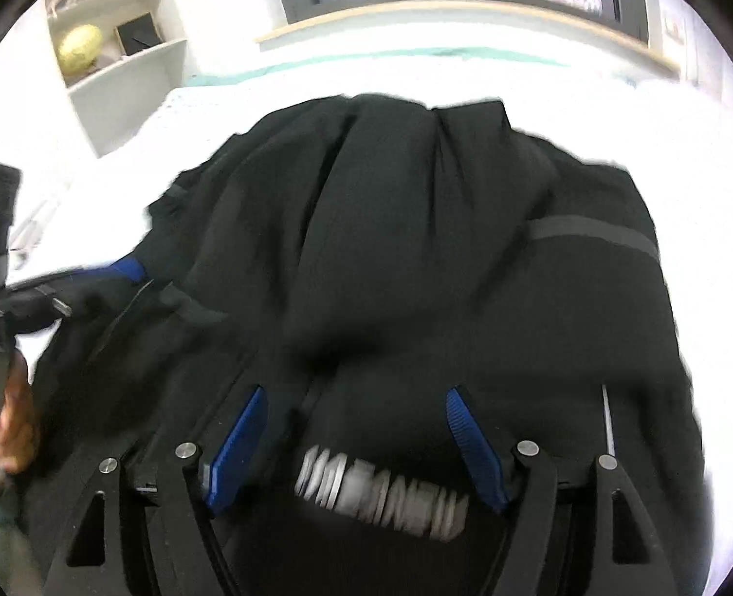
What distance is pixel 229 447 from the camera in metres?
0.069

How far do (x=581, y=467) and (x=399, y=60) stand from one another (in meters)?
0.822

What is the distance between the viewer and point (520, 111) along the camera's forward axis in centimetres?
35.3

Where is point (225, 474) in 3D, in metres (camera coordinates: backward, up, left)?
(-0.063, -0.047, 0.038)

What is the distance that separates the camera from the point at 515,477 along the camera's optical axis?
0.061m

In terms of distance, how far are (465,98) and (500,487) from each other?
1.774ft

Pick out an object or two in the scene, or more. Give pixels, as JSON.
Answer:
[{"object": "garment", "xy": [434, 230]}]

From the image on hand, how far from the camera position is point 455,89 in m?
0.440

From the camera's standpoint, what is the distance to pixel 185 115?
2.389ft

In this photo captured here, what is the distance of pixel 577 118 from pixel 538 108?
70mm

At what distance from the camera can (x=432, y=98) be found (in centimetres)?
41.8

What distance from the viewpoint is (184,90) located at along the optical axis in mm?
736

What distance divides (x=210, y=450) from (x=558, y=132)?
1.564 feet

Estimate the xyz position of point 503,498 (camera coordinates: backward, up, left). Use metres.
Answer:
(-0.057, -0.049, -0.035)

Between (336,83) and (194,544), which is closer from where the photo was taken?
(194,544)

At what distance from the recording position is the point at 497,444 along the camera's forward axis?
0.234ft

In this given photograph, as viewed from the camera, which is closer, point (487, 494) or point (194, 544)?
point (194, 544)
